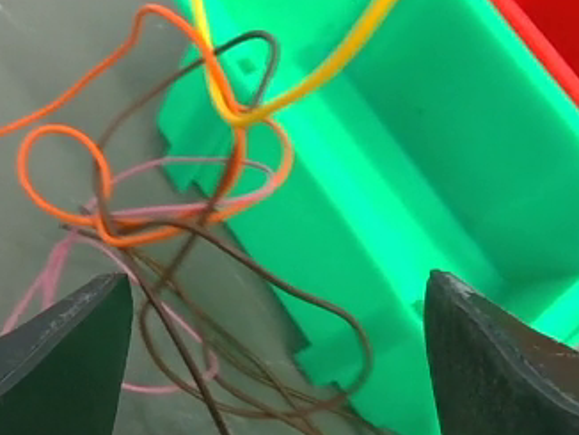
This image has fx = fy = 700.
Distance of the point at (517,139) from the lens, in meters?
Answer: 0.278 meters
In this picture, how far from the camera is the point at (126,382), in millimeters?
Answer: 235 millimeters
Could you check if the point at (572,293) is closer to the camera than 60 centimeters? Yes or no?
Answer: Yes
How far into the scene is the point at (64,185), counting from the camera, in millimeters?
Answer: 254 millimeters
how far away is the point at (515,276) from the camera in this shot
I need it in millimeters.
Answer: 309 millimeters
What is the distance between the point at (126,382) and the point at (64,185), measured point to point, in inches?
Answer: 3.0 inches
